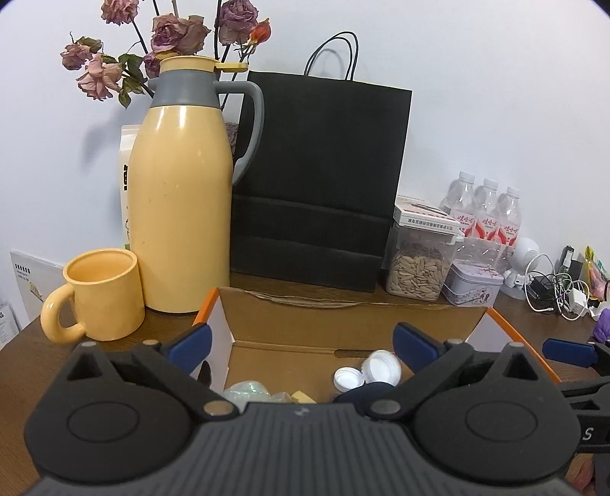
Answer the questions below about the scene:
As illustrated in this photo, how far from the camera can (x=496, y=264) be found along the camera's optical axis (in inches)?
20.10

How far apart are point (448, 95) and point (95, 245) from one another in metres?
0.902

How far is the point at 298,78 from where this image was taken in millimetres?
373

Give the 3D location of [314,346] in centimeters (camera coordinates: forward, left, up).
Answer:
(30.6, -1.3, -10.1)

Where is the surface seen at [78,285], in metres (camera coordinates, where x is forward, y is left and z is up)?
(0.224, 0.230, -0.031)

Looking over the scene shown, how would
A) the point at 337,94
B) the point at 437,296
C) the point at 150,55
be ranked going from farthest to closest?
the point at 437,296, the point at 337,94, the point at 150,55

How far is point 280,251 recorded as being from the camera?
1.496 ft

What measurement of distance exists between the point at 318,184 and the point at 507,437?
16.13 inches

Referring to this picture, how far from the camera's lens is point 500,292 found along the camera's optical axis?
524mm

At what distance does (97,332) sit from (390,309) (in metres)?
0.328

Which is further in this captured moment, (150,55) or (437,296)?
(437,296)

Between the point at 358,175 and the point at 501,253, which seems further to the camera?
the point at 501,253

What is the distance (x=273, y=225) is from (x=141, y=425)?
407 mm

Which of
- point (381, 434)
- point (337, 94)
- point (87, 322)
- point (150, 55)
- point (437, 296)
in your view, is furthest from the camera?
point (437, 296)

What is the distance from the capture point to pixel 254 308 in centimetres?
28.3

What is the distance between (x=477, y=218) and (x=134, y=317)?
0.593 metres

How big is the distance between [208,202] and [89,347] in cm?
25.6

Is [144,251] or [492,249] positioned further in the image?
[492,249]

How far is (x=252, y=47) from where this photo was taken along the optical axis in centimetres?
26.0

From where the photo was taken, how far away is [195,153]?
0.283 metres

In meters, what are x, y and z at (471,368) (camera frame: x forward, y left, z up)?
(0.079, -0.057, -0.038)

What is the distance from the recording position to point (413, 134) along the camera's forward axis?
48.1 centimetres

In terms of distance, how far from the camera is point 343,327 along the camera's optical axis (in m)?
0.298
